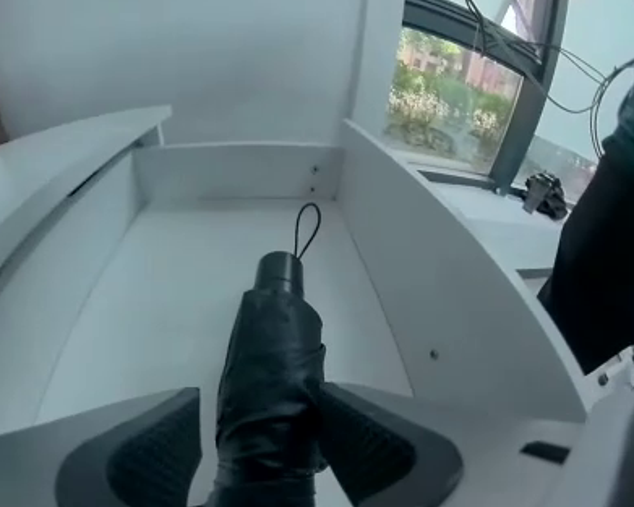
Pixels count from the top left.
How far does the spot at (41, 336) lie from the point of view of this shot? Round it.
It's roughly 11 centimetres from the lens.
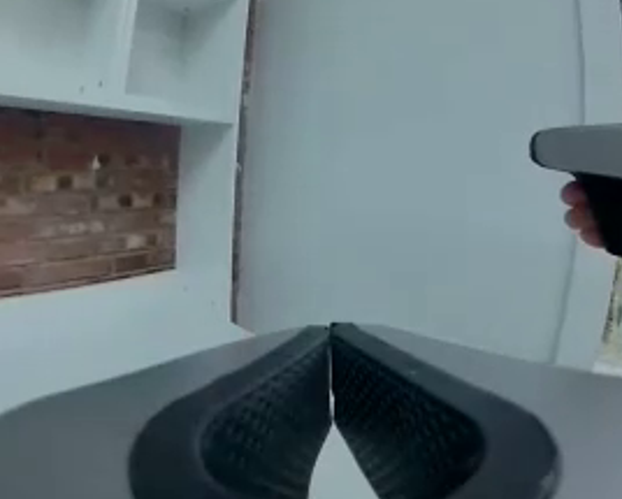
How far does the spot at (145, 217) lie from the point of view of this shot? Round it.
It's roughly 95 centimetres from the lens.
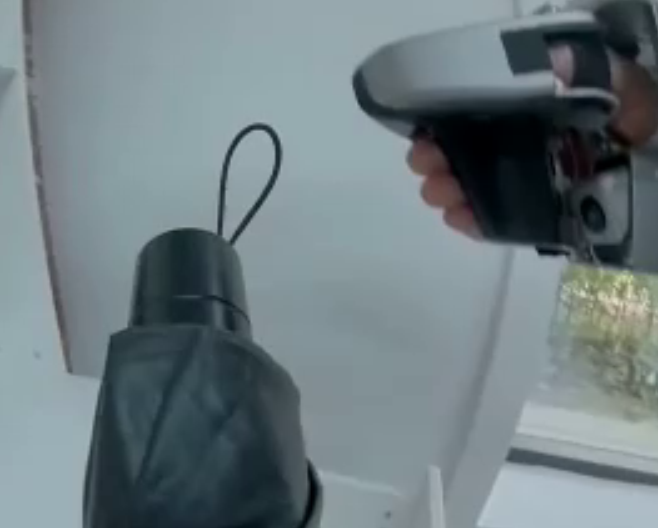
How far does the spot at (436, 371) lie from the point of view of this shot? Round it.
It's roughly 72 centimetres from the lens.
